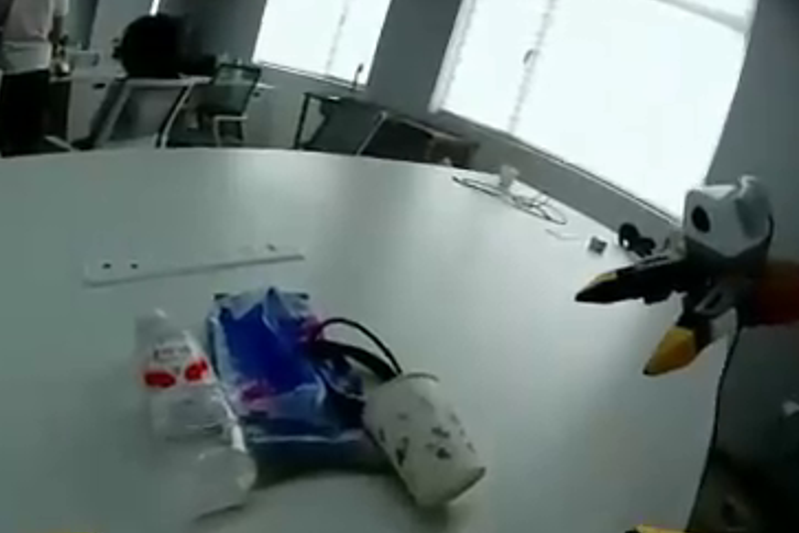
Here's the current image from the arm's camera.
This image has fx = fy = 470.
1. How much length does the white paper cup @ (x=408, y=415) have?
roughly 9.3 centimeters
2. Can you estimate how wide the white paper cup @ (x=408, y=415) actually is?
roughly 5.7 centimeters
